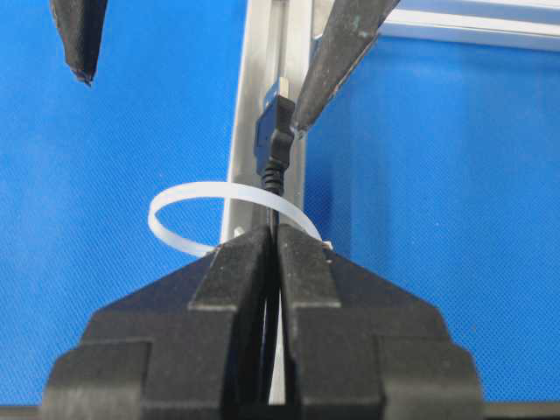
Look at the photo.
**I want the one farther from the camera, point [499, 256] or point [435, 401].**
Point [499, 256] is more distant.

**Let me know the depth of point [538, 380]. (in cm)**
It's roughly 21.3 centimeters from the lens.

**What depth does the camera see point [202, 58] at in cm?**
Estimated at 28.4 centimeters.

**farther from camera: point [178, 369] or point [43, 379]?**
point [43, 379]

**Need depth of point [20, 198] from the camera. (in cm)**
I'd estimate 24.2 centimeters.

